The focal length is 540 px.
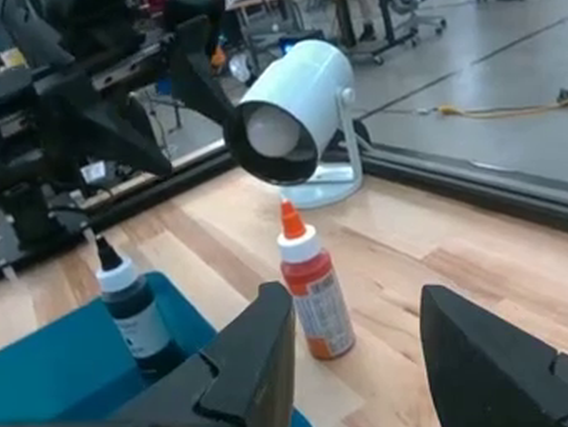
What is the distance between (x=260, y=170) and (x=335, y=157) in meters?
0.136

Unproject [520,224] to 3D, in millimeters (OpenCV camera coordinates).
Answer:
(210, 10, 471)

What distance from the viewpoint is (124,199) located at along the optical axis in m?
0.801

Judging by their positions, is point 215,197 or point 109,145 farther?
point 215,197

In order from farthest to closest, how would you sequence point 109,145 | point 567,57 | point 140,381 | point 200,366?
point 567,57
point 140,381
point 109,145
point 200,366

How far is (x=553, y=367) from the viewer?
68 mm

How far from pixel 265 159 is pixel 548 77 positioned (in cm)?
319.0

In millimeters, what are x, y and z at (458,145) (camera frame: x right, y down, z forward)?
(913, -351, 2784)

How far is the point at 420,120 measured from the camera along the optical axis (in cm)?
325.0

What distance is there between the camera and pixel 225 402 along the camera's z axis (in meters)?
0.063

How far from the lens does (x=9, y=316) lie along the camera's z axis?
612mm

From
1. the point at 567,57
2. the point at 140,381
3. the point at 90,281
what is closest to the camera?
the point at 140,381

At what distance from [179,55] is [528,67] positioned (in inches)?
144.02

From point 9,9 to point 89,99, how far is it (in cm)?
9.5

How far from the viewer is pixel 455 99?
336.2 centimetres

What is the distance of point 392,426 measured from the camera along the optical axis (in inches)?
12.71

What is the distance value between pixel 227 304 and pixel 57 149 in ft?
0.725

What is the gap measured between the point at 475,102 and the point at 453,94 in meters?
0.283

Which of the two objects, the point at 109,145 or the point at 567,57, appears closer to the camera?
the point at 109,145

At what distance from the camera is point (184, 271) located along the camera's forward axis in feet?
1.915

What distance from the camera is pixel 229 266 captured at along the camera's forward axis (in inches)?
22.26

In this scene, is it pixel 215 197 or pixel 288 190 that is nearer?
pixel 288 190

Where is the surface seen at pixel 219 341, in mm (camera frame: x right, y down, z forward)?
(-10, 19, 81)
